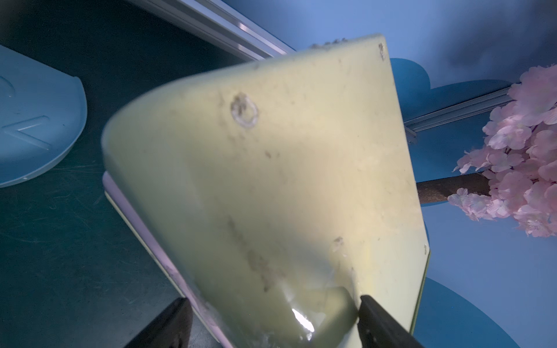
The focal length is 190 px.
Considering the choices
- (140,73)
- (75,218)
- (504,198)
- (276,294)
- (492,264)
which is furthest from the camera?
(492,264)

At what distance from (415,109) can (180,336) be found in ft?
2.312

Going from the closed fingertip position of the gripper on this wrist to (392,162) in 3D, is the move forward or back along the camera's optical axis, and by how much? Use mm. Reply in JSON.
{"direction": "forward", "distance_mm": 43}

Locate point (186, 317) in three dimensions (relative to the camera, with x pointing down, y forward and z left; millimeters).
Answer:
(56, 84, 39)

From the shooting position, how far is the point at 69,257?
0.185 meters

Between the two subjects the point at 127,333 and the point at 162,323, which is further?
the point at 127,333

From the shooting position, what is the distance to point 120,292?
8.12 inches

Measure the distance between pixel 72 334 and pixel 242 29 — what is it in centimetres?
36.8

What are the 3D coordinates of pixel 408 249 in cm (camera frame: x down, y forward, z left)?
(5.4, 15.9, -10.8)

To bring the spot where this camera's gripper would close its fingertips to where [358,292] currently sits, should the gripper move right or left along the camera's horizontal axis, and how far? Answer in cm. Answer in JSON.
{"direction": "right", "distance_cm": 4.2}

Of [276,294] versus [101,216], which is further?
[101,216]

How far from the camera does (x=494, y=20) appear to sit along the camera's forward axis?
11.93 inches

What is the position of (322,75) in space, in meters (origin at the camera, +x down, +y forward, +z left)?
(-0.040, 0.079, -0.019)

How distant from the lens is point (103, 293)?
0.197 m

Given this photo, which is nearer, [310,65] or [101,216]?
[310,65]

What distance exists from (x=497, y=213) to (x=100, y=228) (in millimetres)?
661

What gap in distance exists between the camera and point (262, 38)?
0.938 ft

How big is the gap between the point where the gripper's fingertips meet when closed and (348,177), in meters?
0.062

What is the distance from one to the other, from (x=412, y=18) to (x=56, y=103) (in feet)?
1.529

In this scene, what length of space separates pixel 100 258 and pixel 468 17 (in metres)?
0.576

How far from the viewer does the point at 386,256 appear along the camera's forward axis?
0.127 m

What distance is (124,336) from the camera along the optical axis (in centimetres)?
20.4

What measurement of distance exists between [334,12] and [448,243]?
700 mm

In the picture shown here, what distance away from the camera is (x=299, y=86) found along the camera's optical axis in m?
0.071

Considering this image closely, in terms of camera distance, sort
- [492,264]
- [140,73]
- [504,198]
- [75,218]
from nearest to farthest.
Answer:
[75,218], [140,73], [504,198], [492,264]

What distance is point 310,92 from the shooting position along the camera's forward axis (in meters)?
0.074

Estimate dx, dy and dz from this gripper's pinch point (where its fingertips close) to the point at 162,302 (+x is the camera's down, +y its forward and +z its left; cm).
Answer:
(8.4, 13.4, 13.4)
